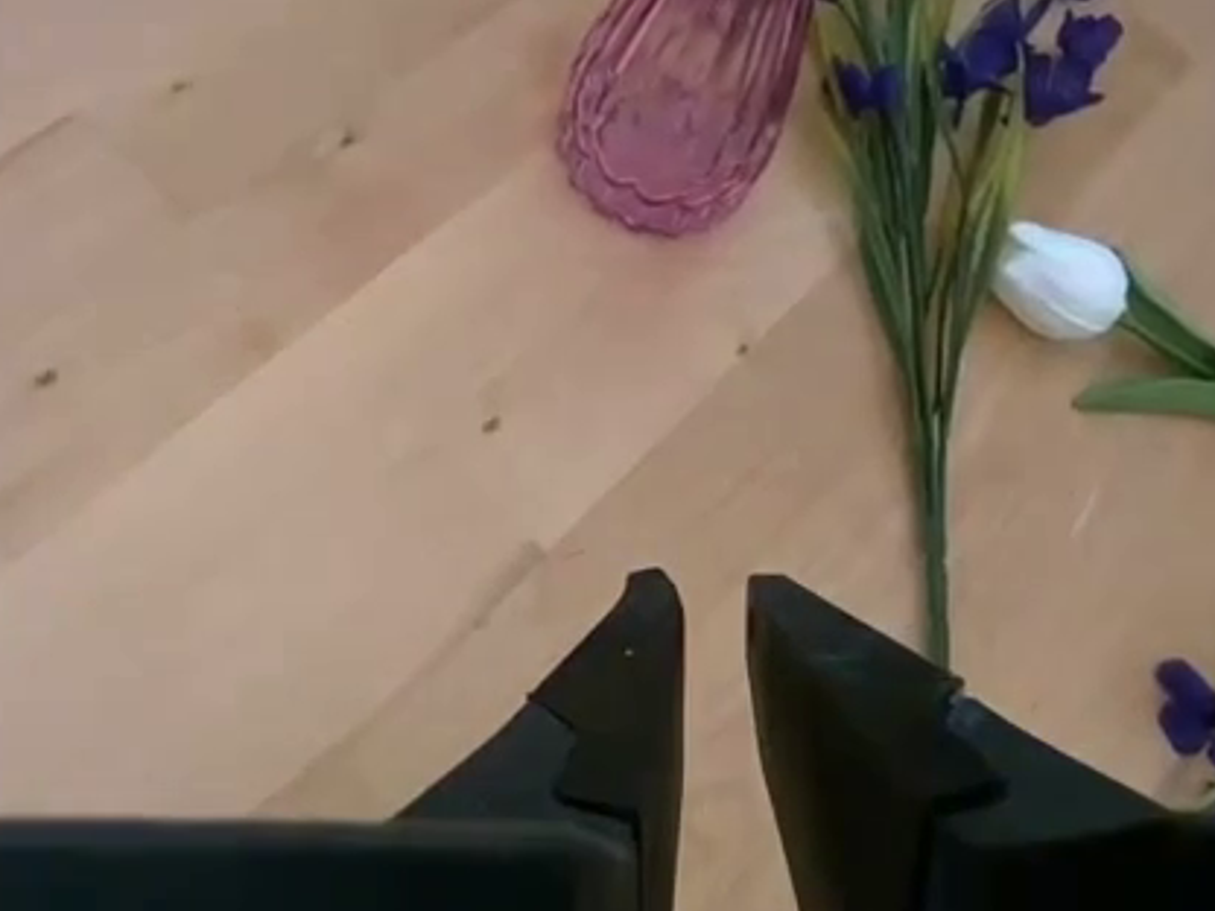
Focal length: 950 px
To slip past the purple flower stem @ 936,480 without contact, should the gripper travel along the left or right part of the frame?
left

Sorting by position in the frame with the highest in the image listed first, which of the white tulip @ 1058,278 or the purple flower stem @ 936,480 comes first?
the white tulip

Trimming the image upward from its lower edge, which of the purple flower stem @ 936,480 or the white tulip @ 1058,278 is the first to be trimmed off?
the purple flower stem

